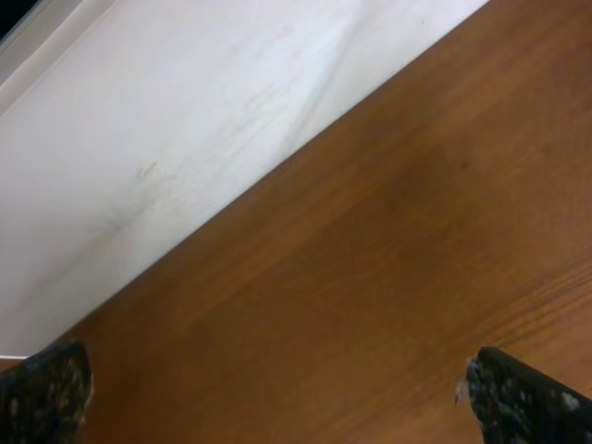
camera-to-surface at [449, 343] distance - 486 mm
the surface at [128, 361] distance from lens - 705 mm
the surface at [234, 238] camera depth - 689 mm
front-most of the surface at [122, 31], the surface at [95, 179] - the surface at [122, 31]
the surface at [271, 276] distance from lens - 631 mm
